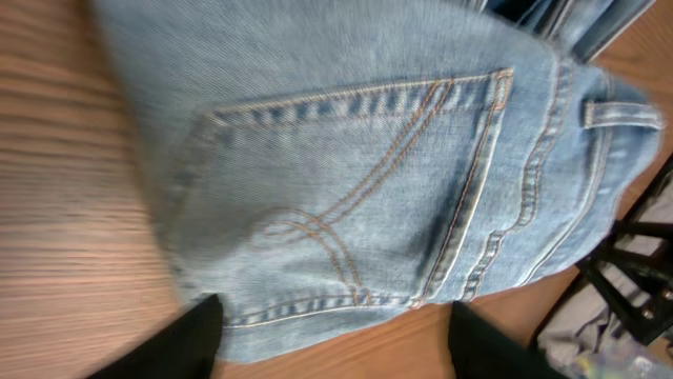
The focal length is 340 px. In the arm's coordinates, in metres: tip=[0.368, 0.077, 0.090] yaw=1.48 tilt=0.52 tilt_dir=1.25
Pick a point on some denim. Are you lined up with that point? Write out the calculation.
Denim: at (319, 193)
Where the gripper would land: (248, 178)
Gap right in the picture ≈ 0.032 m
Gap up in the picture ≈ -0.014 m
Picture right, in the arm's axes = (cos(yaw), sin(yaw)) = (cos(1.48), sin(1.48)) = (0.091, 0.996)
Picture up, in the arm's axes = (-sin(yaw), cos(yaw)) = (-0.996, 0.091)
Move = gap right × picture right + gap up × picture up = 0.032 × (0.091, 0.996) + (-0.014) × (-0.996, 0.091) = (0.017, 0.031) m
Target = tip + move = (0.368, 0.077) + (0.017, 0.031) = (0.385, 0.108) m
Distance to move = √(0.017² + 0.031²) = 0.035 m
Lined up (within 0.02 m)? 0.035 ≥ 0.02, so no
